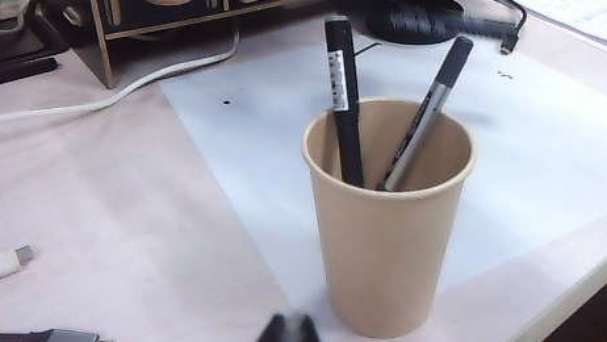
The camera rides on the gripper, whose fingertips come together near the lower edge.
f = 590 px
Input: Could you tell me how far to the left or right the marker at (453, 62) is from the fingers?
Output: 53 mm right, roughly.
Input: How far in the gripper's pointing direction does the marker at (453, 62) lie beyond the fingertips?
Output: Estimated 179 mm.
